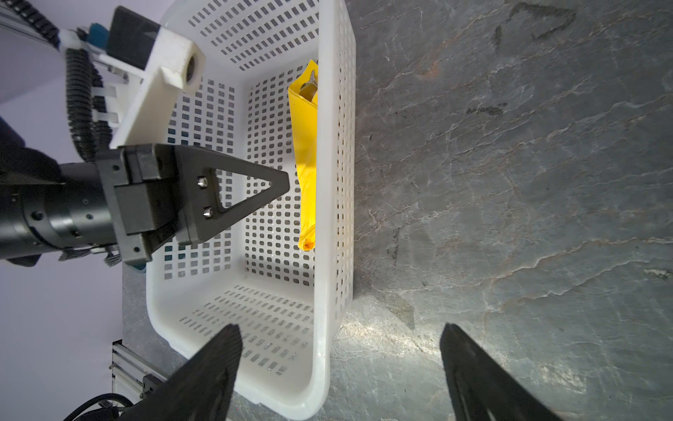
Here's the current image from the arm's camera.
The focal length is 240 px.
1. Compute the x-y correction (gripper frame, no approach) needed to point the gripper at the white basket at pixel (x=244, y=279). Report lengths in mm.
The gripper should go 133 mm left and 154 mm down.
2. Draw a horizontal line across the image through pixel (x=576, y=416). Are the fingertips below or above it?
The fingertips appear above pixel (x=576, y=416) in the image.
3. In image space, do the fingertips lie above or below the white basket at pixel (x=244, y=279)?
The fingertips appear below the white basket at pixel (x=244, y=279) in the picture.
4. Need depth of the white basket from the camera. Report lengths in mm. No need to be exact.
Close to 334 mm.
